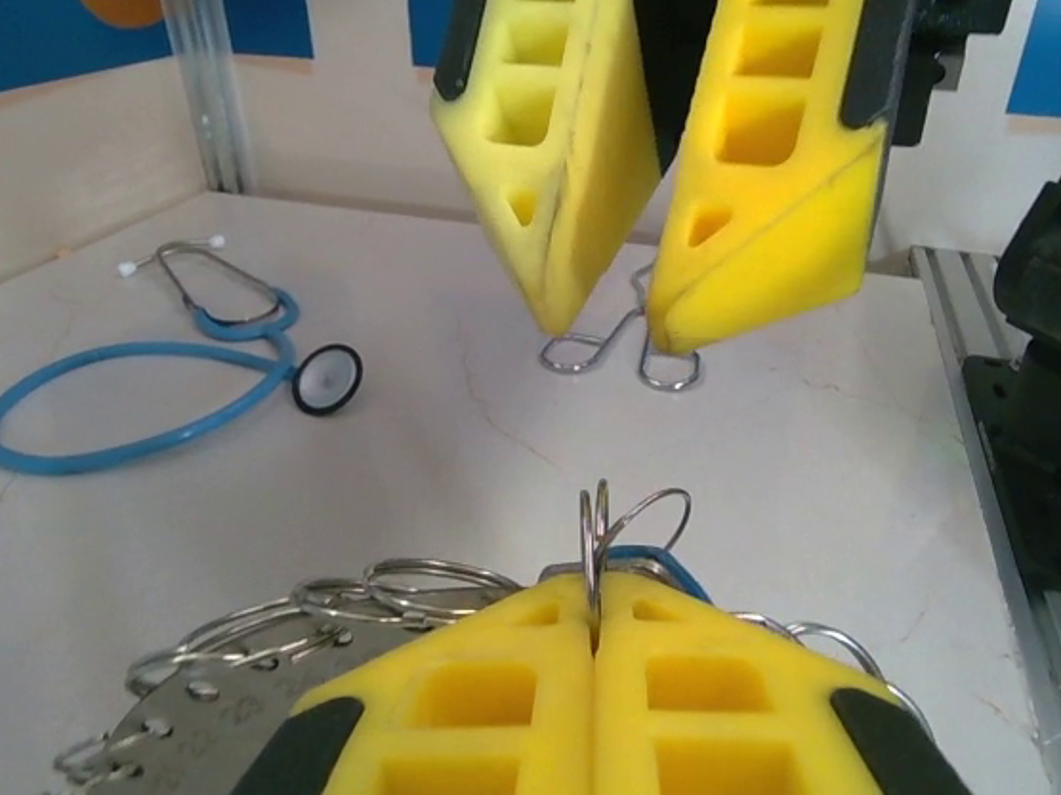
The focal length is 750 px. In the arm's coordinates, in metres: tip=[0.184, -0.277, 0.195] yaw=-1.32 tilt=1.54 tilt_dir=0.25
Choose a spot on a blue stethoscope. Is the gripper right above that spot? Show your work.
Blue stethoscope: pixel (329, 380)
Going straight down, the gripper lands: below the image
Offset right in the image ~ -0.161 m
Offset up in the image ~ 0.324 m
Image right, in the arm's axes = (cos(yaw), sin(yaw)) = (cos(-1.32), sin(-1.32)) = (0.248, -0.969)
Image up, in the arm's axes = (-sin(yaw), cos(yaw)) = (0.969, 0.248)
Move = offset right * image right + offset up * image up = -0.161 * (0.248, -0.969) + 0.324 * (0.969, 0.248) = (0.274, 0.236) m
Target = tip + move = (0.184, -0.277) + (0.274, 0.236) = (0.458, -0.041) m
Distance to move = sqrt(0.274**2 + 0.236**2) = 0.362 m
Lined up (within 0.02 m)? 0.362 >= 0.02, so no
